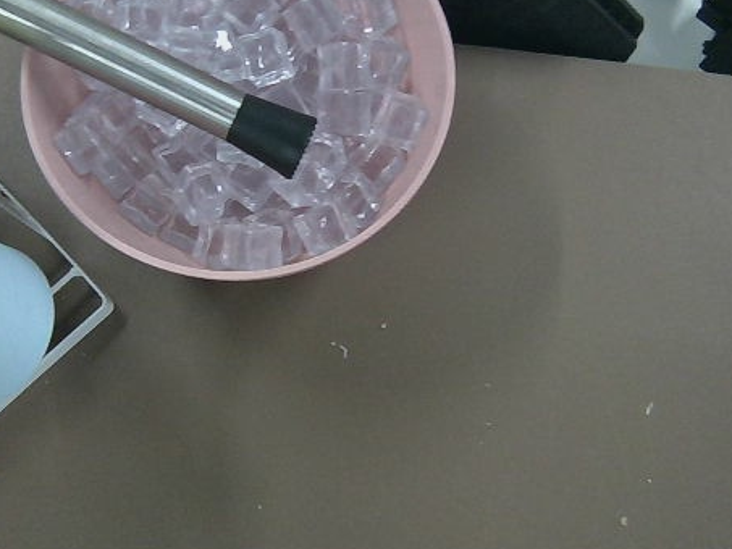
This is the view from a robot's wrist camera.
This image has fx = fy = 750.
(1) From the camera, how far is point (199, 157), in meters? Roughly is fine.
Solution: 0.37 m
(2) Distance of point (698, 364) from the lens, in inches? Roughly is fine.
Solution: 16 in
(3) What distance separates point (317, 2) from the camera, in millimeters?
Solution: 376 mm
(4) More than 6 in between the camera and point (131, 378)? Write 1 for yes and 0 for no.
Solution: 1
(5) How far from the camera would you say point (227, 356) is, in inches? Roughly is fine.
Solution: 16 in
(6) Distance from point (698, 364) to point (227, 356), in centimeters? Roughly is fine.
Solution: 25 cm
